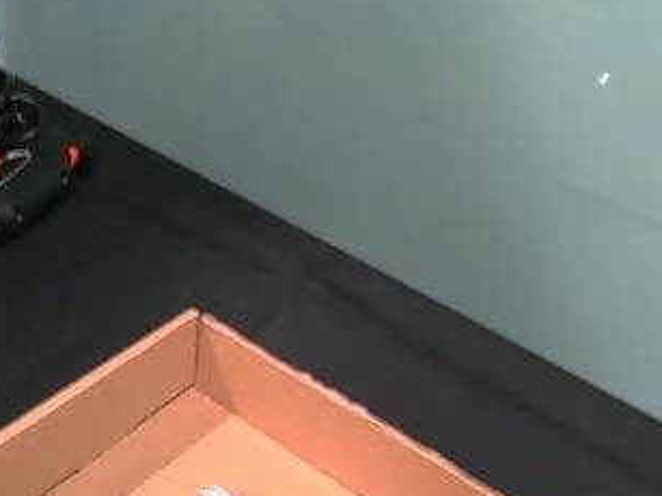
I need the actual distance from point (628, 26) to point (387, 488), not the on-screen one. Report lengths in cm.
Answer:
roughly 41.7 cm
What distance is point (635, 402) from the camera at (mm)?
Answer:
roughly 718 mm
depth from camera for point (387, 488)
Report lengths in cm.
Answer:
roughly 31.9 cm
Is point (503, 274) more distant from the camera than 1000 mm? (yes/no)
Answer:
no
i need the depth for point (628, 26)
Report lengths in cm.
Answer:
roughly 60.4 cm
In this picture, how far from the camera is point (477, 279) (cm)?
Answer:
roughly 76.5 cm
